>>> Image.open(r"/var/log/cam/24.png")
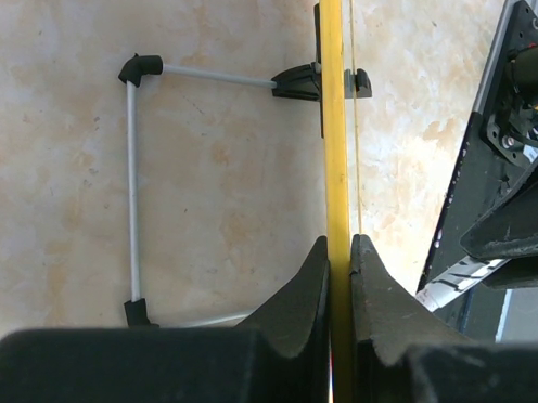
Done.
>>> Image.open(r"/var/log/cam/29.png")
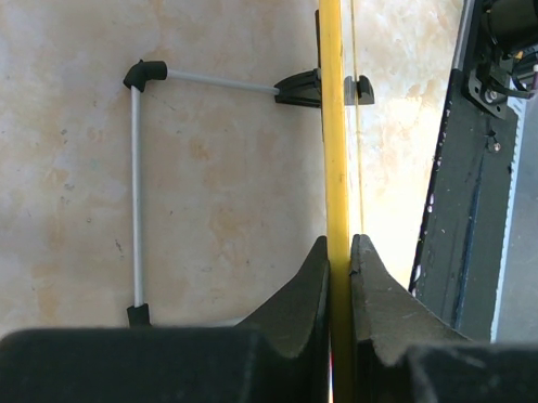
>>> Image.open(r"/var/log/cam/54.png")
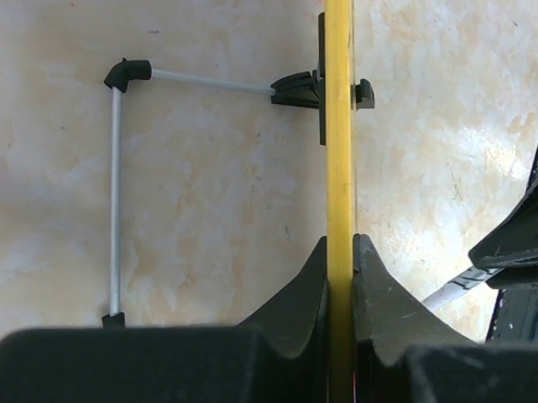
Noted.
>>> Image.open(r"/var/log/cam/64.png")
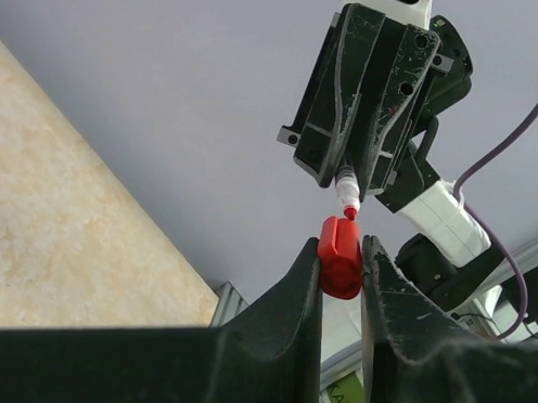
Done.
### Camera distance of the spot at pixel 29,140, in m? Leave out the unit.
0.727

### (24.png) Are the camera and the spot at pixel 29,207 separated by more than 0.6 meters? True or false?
False

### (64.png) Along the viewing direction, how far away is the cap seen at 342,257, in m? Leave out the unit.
0.124

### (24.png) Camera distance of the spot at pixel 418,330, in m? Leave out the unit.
0.075

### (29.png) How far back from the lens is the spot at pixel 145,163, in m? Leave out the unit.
0.278

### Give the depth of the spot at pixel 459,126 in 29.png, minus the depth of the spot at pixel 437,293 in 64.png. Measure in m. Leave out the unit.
-0.129

